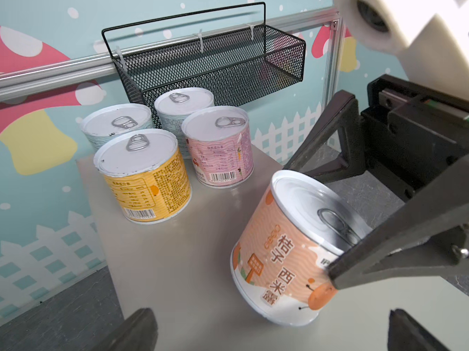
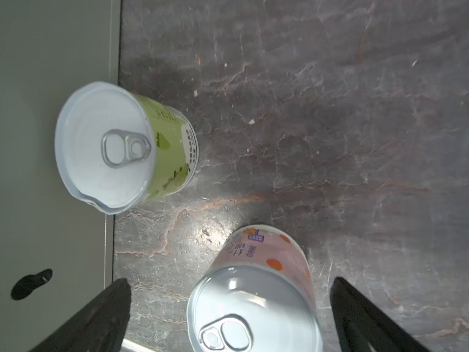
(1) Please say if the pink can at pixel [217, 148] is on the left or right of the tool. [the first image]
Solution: left
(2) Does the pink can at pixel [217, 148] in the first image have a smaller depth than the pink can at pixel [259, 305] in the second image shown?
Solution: no
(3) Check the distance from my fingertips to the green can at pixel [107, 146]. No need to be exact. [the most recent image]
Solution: 11 centimetres
